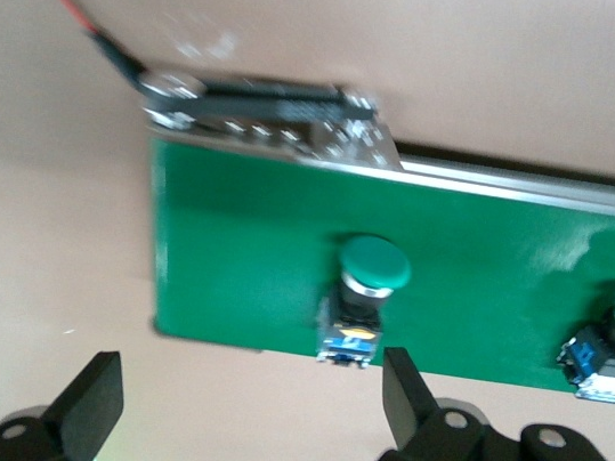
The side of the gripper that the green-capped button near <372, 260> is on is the right.
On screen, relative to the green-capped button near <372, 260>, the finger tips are lower.
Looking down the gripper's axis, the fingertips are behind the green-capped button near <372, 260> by 8.7 centimetres.
